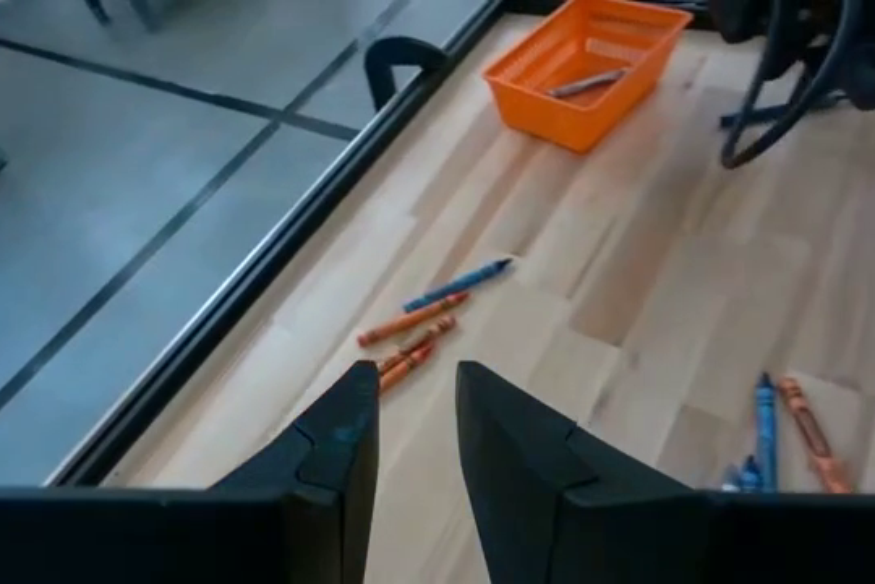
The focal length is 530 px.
### With x set to the blue crayon at pixel (491, 270)'s center column, would img[:, x:] contain the orange crayon at pixel (827, 464)'s center?
yes

### If the gripper moved sideways into the orange crayon at pixel (827, 464), which side of the gripper, right or left, would trail behind the contact, as the camera sees it?
left

### A rope from the camera is just long enough to reach the blue crayon at pixel (491, 270). Would it reach the orange crayon at pixel (827, 464) too?
yes

